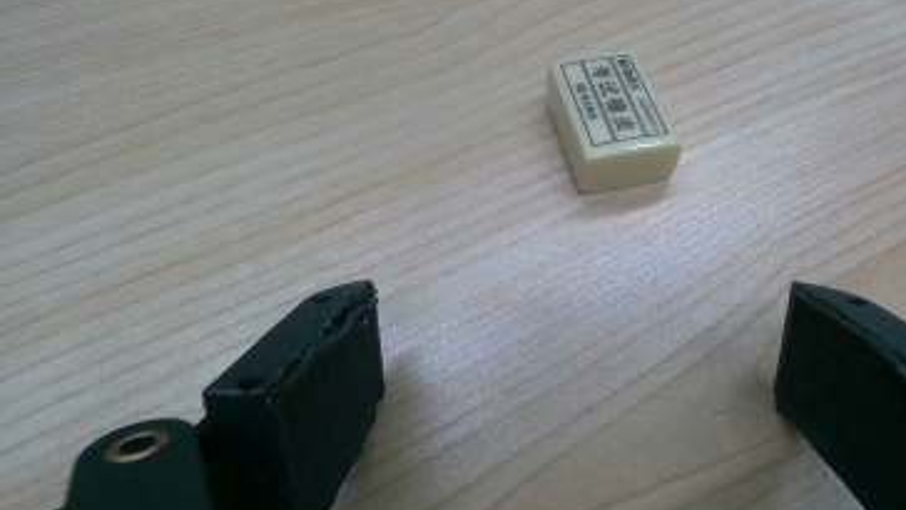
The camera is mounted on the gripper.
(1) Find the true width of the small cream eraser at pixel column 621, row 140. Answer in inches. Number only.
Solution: 1.0
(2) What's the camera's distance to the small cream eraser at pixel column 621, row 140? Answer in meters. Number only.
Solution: 0.118
